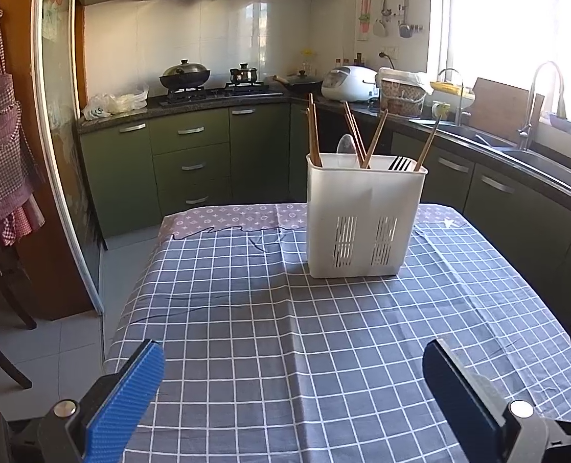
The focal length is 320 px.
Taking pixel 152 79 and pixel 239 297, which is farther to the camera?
pixel 152 79

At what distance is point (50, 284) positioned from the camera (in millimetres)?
1137

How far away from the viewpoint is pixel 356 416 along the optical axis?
0.245 meters

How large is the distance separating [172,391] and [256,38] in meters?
2.425

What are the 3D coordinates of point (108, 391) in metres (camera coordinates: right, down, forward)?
(-0.052, 0.045, 0.072)

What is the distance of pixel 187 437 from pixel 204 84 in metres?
2.273

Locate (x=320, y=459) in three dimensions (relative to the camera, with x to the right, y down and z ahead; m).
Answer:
(0.028, 0.187, 0.208)

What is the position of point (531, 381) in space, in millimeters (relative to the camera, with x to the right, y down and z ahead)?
(285, 167, 249)

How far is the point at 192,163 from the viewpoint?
178.2 centimetres

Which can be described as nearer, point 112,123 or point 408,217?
point 408,217

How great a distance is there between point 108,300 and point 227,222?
118.1cm

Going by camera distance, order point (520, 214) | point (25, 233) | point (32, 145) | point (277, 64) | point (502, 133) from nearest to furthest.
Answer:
1. point (520, 214)
2. point (32, 145)
3. point (25, 233)
4. point (502, 133)
5. point (277, 64)

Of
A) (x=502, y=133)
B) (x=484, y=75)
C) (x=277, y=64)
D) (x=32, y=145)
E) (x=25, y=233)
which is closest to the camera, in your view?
(x=32, y=145)

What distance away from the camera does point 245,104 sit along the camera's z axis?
175.4 cm

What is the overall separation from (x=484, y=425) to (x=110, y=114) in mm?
2023

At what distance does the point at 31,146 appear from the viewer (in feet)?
2.818

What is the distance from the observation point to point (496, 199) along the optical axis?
2.711ft

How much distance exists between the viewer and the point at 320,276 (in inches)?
16.60

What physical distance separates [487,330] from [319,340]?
22.0cm

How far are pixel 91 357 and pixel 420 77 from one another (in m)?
1.870

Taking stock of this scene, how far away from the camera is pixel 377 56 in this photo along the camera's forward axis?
1783 mm

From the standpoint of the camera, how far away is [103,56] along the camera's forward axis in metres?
1.623

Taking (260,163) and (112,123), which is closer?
(112,123)
